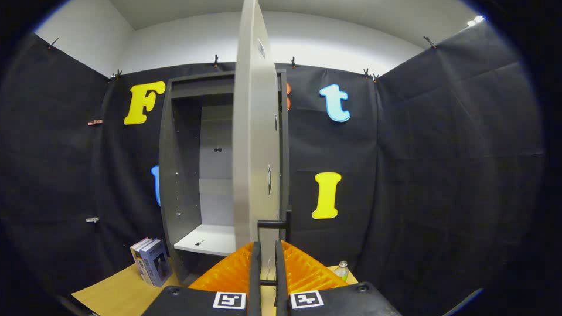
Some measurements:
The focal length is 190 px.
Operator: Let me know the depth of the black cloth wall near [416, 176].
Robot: about 84.5 centimetres
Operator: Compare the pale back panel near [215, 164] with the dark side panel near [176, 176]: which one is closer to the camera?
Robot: the dark side panel
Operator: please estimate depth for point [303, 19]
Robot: about 119.5 centimetres
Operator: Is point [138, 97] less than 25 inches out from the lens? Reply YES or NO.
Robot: NO
